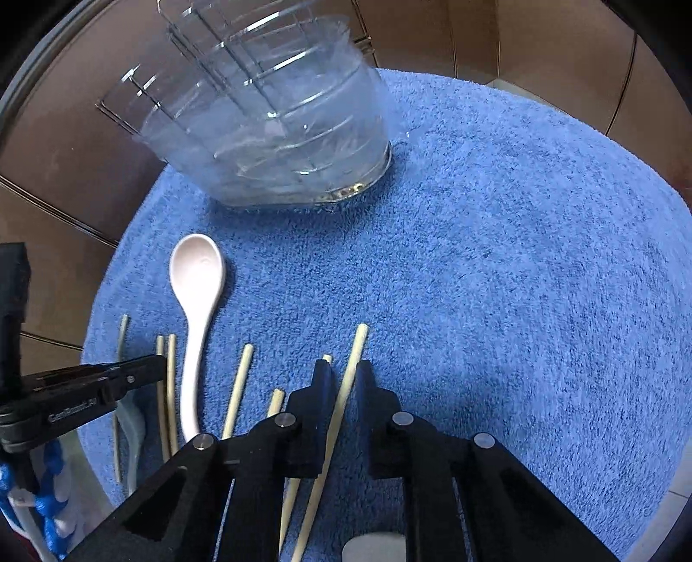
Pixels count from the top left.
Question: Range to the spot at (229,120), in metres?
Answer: I'd say 0.092 m.

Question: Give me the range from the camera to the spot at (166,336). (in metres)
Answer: Its depth is about 0.177 m.

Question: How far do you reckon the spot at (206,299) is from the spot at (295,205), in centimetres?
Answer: About 8.3 cm, straight-line.

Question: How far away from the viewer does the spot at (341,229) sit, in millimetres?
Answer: Maybe 153 mm.

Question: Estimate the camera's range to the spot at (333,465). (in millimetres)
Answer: The spot at (333,465) sits about 121 mm away.

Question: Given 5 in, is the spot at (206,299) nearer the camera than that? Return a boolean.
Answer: False

